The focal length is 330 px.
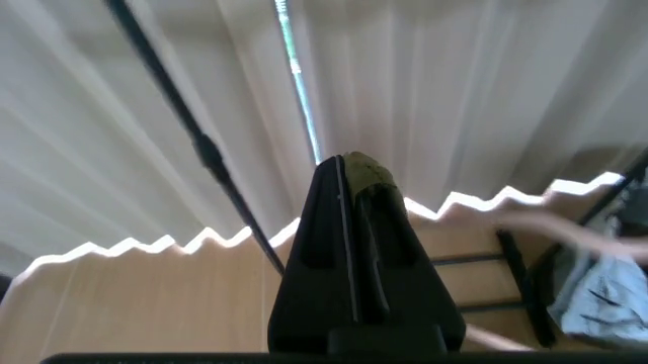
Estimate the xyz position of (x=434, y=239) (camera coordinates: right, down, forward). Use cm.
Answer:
(40.8, 20.0, 117.2)

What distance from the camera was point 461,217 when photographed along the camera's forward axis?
119.9 cm

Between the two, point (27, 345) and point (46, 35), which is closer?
point (46, 35)

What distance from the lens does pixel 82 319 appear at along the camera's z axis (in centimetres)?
117.4

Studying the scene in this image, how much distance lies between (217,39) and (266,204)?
0.557m

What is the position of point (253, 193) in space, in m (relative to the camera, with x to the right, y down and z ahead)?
(-0.202, 0.032, 1.006)

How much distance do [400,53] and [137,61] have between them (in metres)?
0.525

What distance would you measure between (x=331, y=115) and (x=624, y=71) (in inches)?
26.13

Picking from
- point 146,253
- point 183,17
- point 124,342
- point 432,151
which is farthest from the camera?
point 146,253

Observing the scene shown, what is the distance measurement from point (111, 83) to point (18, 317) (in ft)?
3.668

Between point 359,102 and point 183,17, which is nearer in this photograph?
point 183,17

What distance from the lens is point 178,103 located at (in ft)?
1.317

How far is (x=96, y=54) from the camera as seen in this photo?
0.625 metres

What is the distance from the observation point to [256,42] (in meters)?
0.643

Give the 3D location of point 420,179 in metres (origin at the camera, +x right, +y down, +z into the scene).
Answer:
(0.319, -0.011, 1.046)

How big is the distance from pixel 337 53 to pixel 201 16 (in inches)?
10.47

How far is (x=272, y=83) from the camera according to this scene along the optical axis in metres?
0.721

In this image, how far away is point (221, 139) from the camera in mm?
801

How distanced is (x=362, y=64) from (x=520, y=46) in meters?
0.334

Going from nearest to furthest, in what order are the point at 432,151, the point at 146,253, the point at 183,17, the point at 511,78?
1. the point at 183,17
2. the point at 511,78
3. the point at 432,151
4. the point at 146,253

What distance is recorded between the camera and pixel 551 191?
113.3 centimetres

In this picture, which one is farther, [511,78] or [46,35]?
[511,78]

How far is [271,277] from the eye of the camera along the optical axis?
115.0 centimetres
